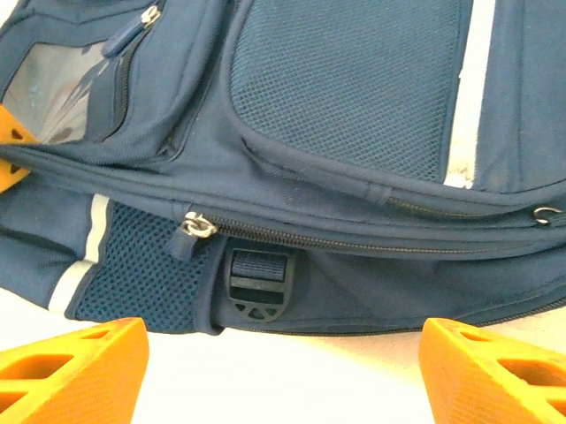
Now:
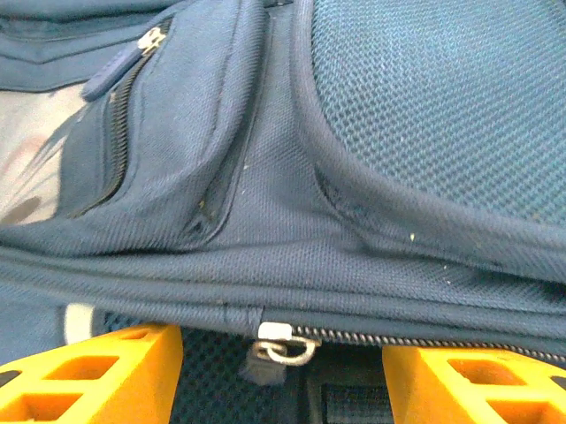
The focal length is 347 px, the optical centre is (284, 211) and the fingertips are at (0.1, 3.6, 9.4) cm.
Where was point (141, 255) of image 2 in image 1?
[133, 167]
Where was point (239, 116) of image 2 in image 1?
[193, 87]
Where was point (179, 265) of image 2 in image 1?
[152, 176]
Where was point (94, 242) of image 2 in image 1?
[109, 158]
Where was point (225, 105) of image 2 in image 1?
[184, 79]
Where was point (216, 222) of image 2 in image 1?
[176, 150]
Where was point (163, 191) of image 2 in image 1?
[144, 131]
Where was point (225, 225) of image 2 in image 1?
[181, 152]
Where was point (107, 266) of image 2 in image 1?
[115, 172]
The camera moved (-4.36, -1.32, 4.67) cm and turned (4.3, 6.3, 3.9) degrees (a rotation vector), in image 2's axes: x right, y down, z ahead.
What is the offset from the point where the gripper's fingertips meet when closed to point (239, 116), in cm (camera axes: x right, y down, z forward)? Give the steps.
In image 1: (193, 87)
Lens distortion: small
Without the rotation = (193, 87) rotated by (-4.3, -6.3, -3.9) degrees = (146, 119)
Shift in x = 146 - 239 = -93 px
Pixels from centre = 146 - 284 = -138 px
Depth = (focal length * move right - pixels from centre * move ahead) / shift = (347 * (-4.36) - (-138) * 4.67) / (-93) = (-1512.92 - (-644.46)) / (-93) = -868.46 / (-93) = 9.3 cm
Right of the camera = (x - centre x) * depth / focal length = (239 - 284) * 9.3 / 347 = -1.2 cm
Down from the camera = (y - centre y) * depth / focal length = (116 - 211) * 9.3 / 347 = -2.5 cm
From the fingertips = (right, down, depth) - fingertips = (-1.2, -2.5, 9.3) - (0.1, 3.6, 9.4) = (-1.3, -6.1, -0.1) cm
Would closing now pinch that exact spot? no
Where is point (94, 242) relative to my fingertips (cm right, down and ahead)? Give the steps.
In image 1: (109, 158)
Lens distortion: small
Without the rotation = (109, 158) rotated by (-4.3, -6.3, -3.9) degrees = (57, 196)
Shift in y = 196 - 242 = -46 px
Pixels from centre = 196 - 211 = -15 px
Depth = (focal length * move down - pixels from centre * move ahead) / shift = (347 * (-1.32) - (-15) * 4.67) / (-46) = (-458.04 - (-70.05)) / (-46) = -387.99 / (-46) = 8.4 cm
Right of the camera = (x - centre x) * depth / focal length = (94 - 284) * 8.4 / 347 = -4.6 cm
Down from the camera = (y - centre y) * depth / focal length = (242 - 211) * 8.4 / 347 = 0.8 cm
From the fingertips = (right, down, depth) - fingertips = (-4.6, 0.8, 8.4) - (0.1, 3.6, 9.4) = (-4.7, -2.8, -1.0) cm
Would closing now pinch that exact spot? no
